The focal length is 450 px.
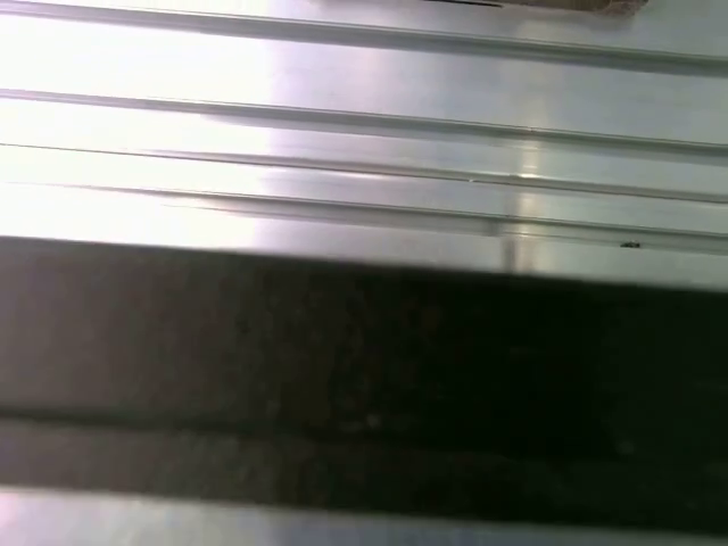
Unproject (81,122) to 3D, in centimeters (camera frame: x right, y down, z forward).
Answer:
(-12.4, -6.9, 19.7)

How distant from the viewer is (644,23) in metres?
0.199

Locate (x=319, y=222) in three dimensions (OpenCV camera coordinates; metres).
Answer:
(-0.019, -0.024, 0.197)

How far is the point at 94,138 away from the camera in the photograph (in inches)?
7.76

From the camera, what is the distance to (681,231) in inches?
7.89

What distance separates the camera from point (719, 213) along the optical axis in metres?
0.201

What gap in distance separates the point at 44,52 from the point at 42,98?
2.0 centimetres

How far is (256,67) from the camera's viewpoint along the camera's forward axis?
0.646 feet

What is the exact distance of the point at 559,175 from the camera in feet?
0.653

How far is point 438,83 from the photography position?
0.649ft

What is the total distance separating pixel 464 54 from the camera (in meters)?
0.198

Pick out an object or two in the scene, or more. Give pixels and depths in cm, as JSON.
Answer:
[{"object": "slatted table", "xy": [364, 147], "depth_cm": 19.8}]

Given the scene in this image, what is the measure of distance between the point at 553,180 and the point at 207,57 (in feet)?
0.531

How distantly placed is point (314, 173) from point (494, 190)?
80 millimetres

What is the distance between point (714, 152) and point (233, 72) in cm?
21.6
